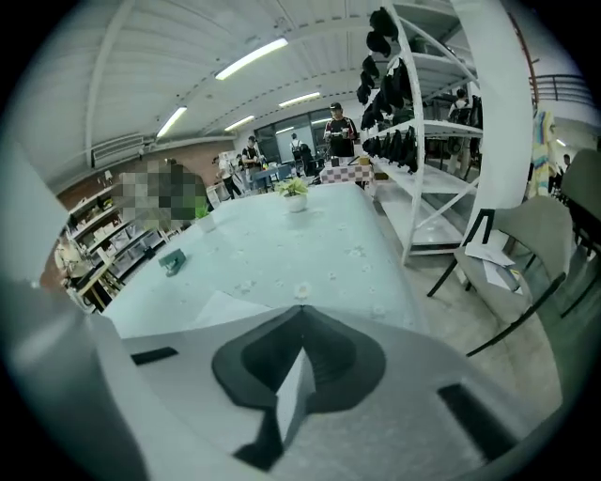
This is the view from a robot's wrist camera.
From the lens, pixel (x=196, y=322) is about 13 cm away.
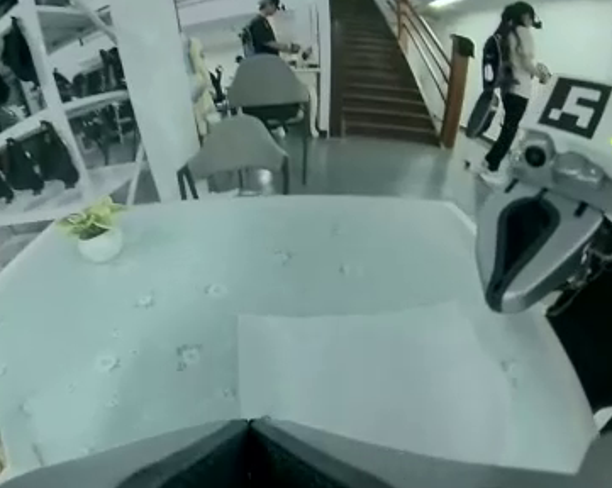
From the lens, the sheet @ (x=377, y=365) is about 19 cm away.
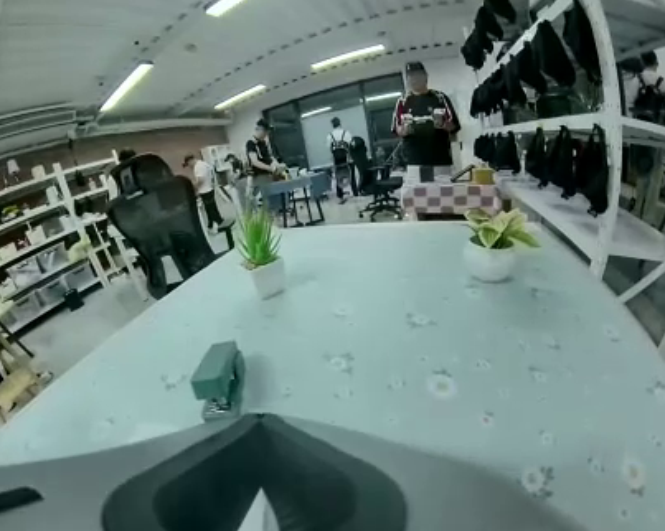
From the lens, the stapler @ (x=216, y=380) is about 14 cm away.
